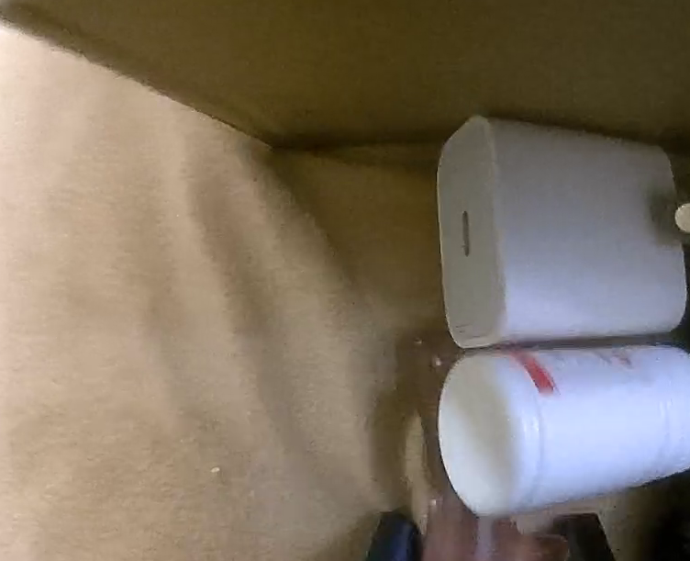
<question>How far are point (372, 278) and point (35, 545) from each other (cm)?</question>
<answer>approx. 10.3 centimeters</answer>
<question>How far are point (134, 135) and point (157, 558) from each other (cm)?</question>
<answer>approx. 9.3 centimeters</answer>
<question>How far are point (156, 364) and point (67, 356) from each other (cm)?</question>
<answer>approx. 2.5 centimeters</answer>
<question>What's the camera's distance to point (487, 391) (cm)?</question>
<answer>approx. 7.4 centimeters</answer>
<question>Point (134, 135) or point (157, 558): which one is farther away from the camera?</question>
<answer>point (134, 135)</answer>
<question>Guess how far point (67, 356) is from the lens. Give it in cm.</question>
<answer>approx. 11.8 centimeters</answer>
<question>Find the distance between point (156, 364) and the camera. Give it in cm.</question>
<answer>approx. 11.3 centimeters</answer>
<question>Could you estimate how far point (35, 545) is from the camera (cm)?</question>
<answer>approx. 11.2 centimeters</answer>
